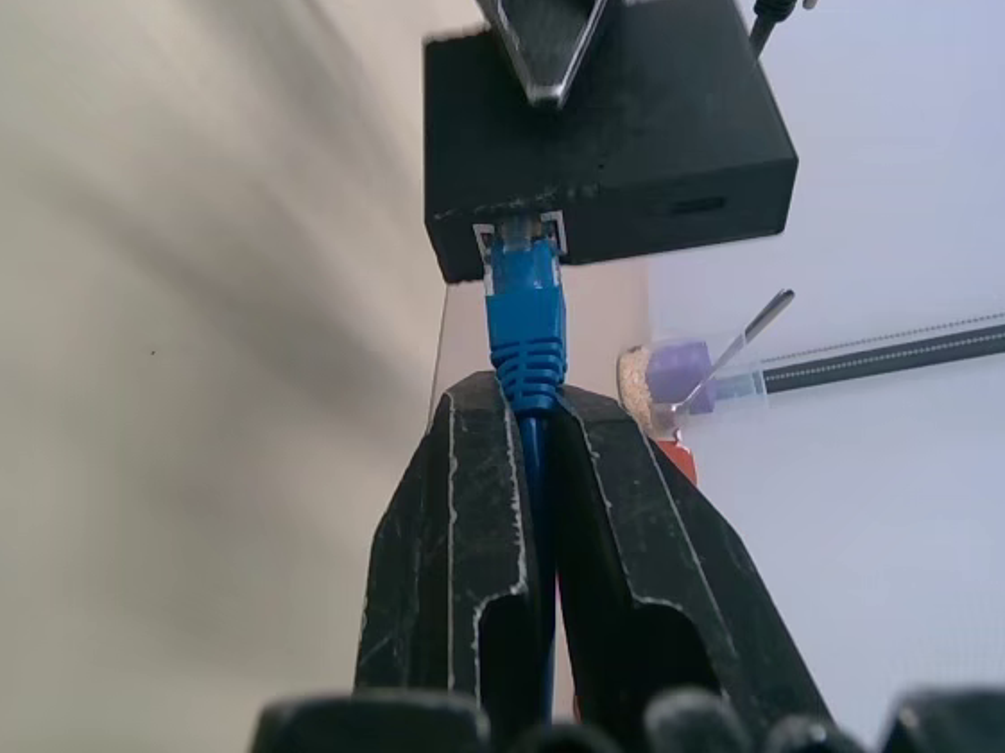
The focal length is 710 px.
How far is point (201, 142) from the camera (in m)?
0.187
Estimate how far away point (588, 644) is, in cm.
6.6
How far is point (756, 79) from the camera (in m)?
0.120
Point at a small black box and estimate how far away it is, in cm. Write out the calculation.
Position in the image: (665, 153)
Opposite edges: (425, 158), (774, 103)
Span in pixels = √((774 - 425)² + (158 - 103)²) = 353 px
True span ≈ 5.9 cm
Depth = focal length · true span / span in pixels = 710 · 5.9 / 353 = 11.9 cm
